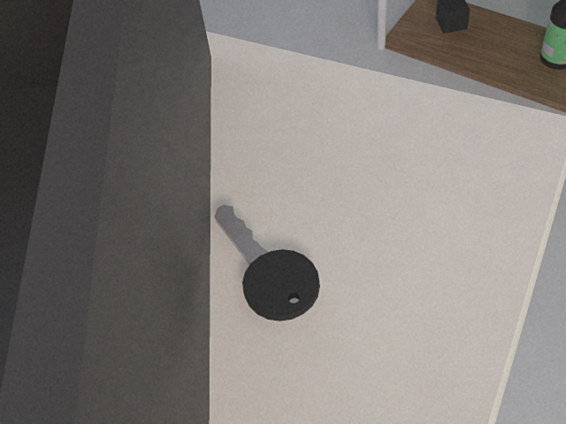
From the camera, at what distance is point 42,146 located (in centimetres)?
30.6

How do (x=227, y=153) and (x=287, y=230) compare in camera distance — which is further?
(x=227, y=153)

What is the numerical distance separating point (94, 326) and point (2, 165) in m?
0.20

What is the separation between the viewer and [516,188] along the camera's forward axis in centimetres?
27.6

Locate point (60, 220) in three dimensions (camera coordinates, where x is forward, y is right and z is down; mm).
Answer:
(132, -40, 2)

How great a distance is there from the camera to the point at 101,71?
6.09 inches

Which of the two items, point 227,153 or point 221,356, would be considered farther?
point 227,153

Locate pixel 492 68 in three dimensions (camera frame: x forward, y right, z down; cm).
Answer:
(149.3, 42.5, -29.2)

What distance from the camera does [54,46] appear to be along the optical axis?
0.31 m

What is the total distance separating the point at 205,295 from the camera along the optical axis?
0.817 feet

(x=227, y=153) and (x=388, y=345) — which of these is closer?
(x=388, y=345)

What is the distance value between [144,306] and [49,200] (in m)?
0.04

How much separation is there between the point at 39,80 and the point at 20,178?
0.175ft

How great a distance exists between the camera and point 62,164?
0.14 meters

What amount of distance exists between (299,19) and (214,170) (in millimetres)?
1430

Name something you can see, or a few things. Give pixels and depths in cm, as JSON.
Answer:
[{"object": "key", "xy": [271, 273], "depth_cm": 25.8}]

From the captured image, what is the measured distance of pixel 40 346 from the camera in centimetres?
11.7

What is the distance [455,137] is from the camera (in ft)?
0.96
